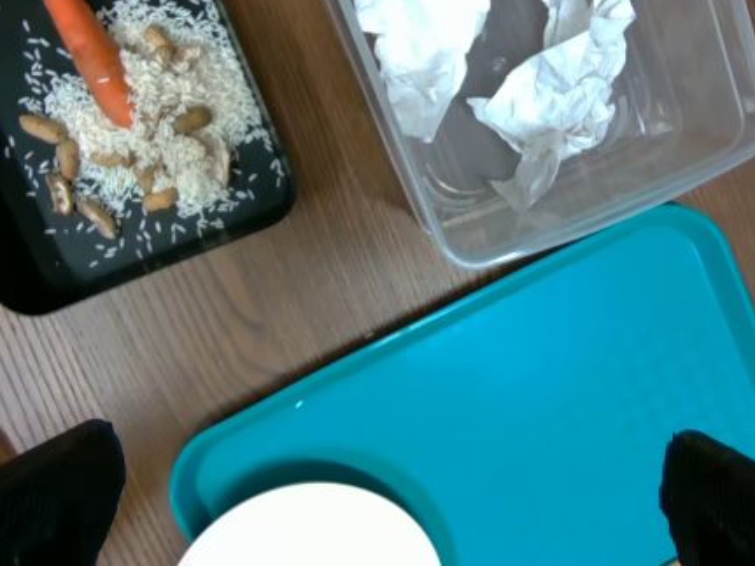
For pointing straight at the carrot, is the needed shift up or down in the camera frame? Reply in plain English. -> Up, toward the carrot.
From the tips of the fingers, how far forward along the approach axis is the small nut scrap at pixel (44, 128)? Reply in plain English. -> Around 26.8 cm to go.
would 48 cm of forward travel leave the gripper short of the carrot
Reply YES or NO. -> NO
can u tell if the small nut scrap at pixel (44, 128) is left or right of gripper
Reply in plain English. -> My answer: left.
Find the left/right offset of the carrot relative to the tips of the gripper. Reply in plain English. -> Should be 17.3 cm left.
